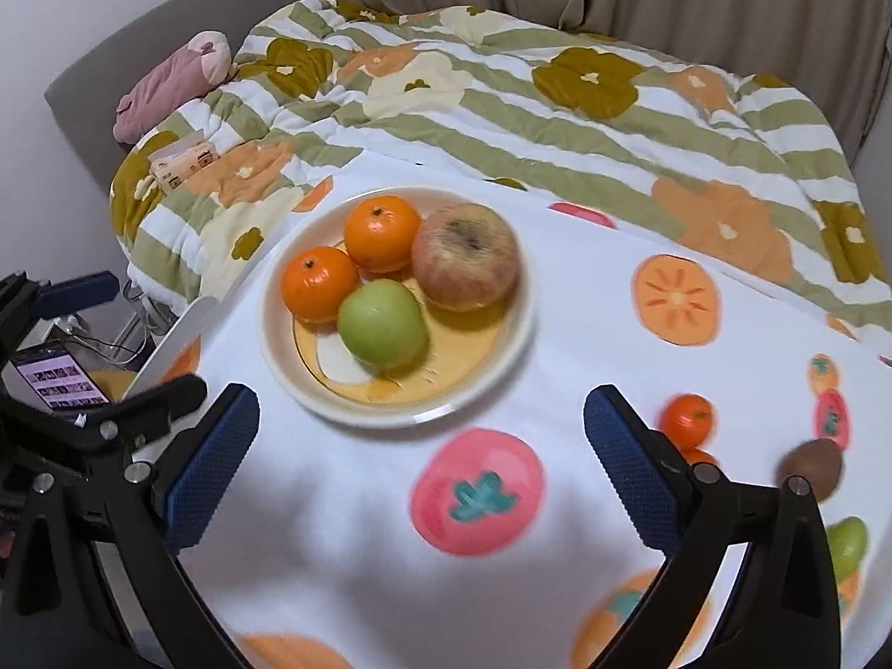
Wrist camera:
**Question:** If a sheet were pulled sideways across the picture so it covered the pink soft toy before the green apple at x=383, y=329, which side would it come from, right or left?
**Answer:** Left.

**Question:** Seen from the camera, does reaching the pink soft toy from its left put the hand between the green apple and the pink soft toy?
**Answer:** No.

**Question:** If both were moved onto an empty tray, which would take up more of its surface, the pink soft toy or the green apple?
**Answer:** The pink soft toy.

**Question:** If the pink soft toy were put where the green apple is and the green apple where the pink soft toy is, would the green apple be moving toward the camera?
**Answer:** No.

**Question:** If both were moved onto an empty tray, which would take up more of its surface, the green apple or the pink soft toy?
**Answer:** The pink soft toy.

